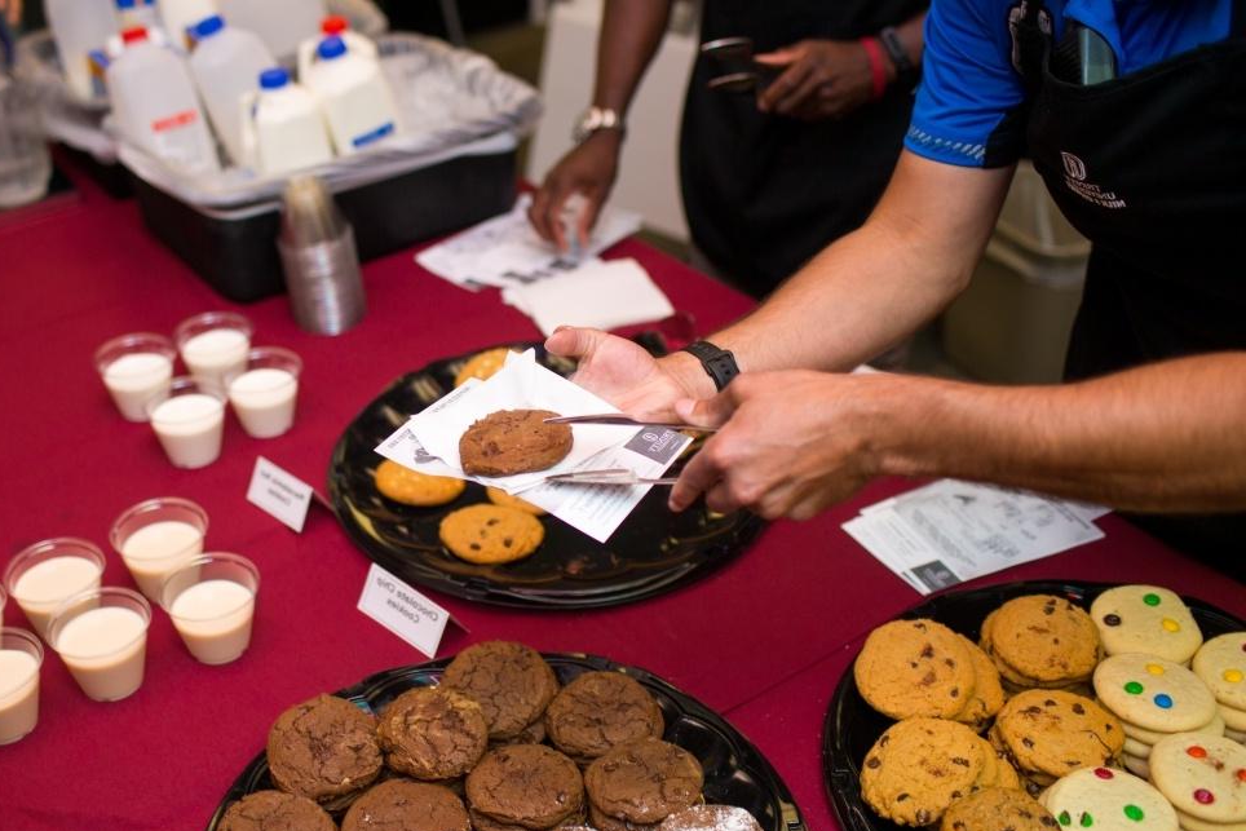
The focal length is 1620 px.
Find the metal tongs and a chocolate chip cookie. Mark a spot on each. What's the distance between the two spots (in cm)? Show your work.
Metal tongs: at (623, 423), depth ≈ 109.8 cm
Chocolate chip cookie: at (503, 685), depth ≈ 106.4 cm
Gap in the image plane ≈ 19.1 cm
Depth gap = 109.8 − 106.4 = 3.4 cm
Distance = √(gap in the image plane² + depth gap²) = √(19.1² + 3.4²) = 19.4 cm
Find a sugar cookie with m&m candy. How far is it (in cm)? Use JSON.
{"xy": [1112, 818], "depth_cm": 95.4}
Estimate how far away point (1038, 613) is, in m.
1.08
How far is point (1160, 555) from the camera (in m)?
1.18
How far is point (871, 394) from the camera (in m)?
0.99
